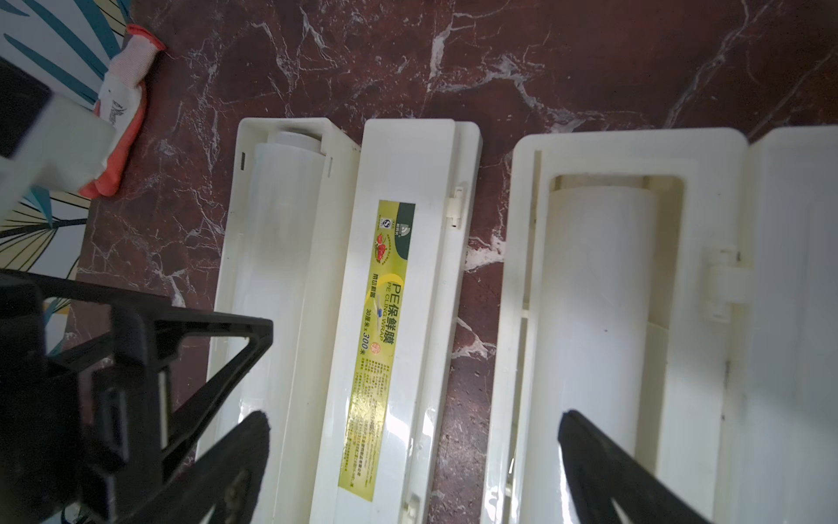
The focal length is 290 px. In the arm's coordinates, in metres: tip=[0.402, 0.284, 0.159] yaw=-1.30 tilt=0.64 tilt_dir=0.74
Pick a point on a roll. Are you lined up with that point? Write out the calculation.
Roll: pixel (599, 295)
Going straight down, the gripper lands at: (471, 346)
Offset right in the picture ≈ 0.071 m
Offset up in the picture ≈ 0.038 m
Picture right, in the arm's axes = (cos(yaw), sin(yaw)) = (cos(-1.30), sin(-1.30)) = (0.267, -0.964)
Picture up, in the arm's axes = (-sin(yaw), cos(yaw)) = (0.964, 0.267)
Move = offset right × picture right + offset up × picture up = 0.071 × (0.267, -0.964) + 0.038 × (0.964, 0.267) = (0.056, -0.058) m
Goal = tip + move = (0.402, 0.284) + (0.056, -0.058) = (0.458, 0.226) m
Length of the move = √(0.056² + (-0.058)²) = 0.081 m
Lined up (within 0.02 m)? 0.081 ≥ 0.02, so no
